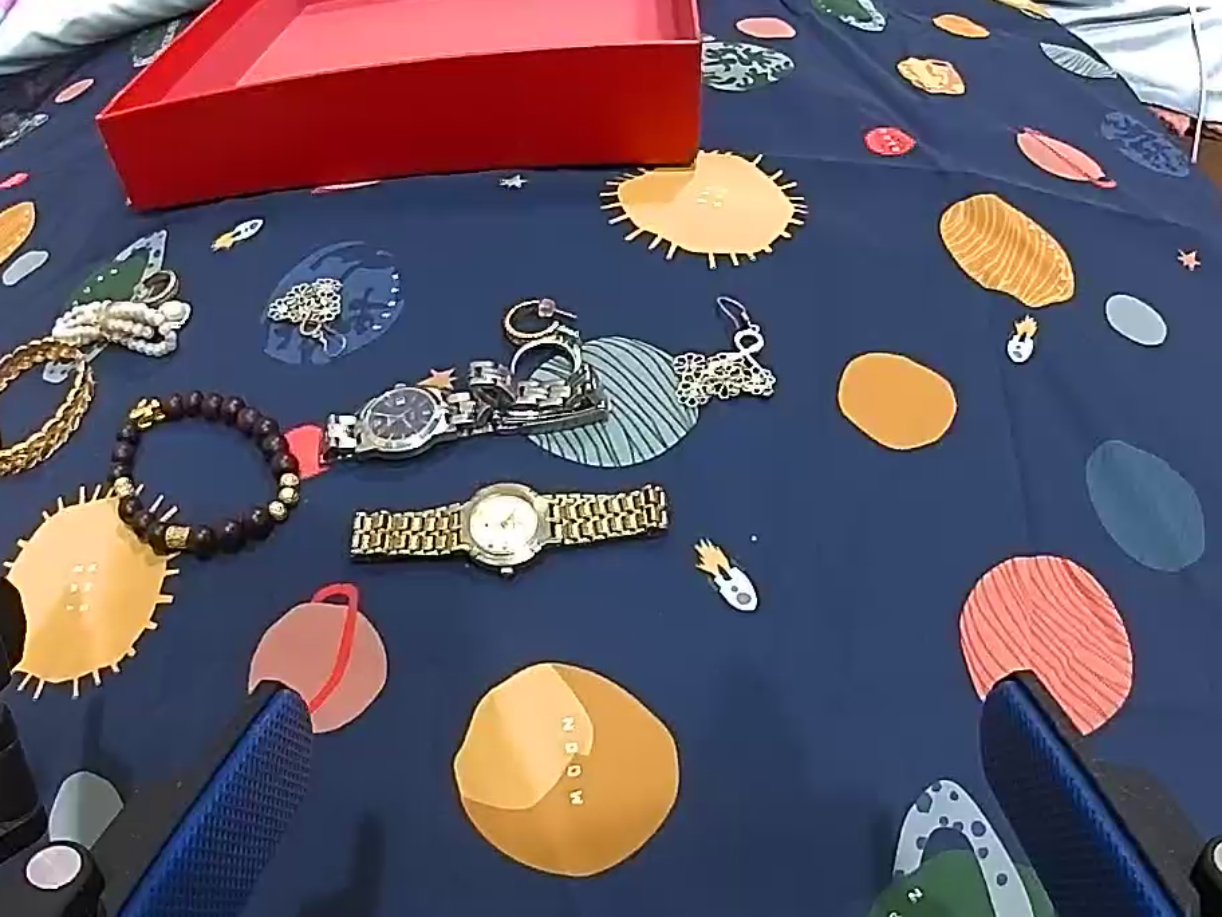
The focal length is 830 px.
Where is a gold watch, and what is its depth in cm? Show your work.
Location: (505, 522)
Endpoints: (351, 528), (665, 528)
Span in the image = 665 - 351 = 314 px
True span ≈ 7.9 cm
Distance = focal length * true span / span in the image = 830 * 7.9 / 314 = 20.9 cm
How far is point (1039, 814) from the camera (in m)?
0.091
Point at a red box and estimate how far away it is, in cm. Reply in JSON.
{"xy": [357, 8], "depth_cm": 42.4}
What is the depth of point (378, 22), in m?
0.406
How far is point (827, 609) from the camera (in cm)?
18.7
